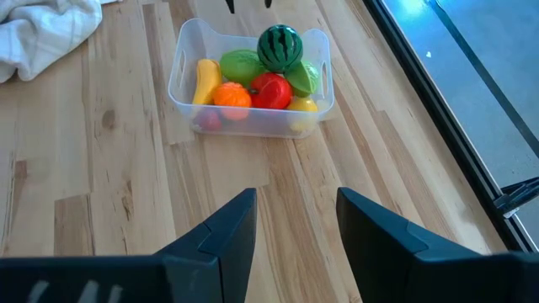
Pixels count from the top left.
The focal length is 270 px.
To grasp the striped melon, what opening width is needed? 6.1 centimetres.
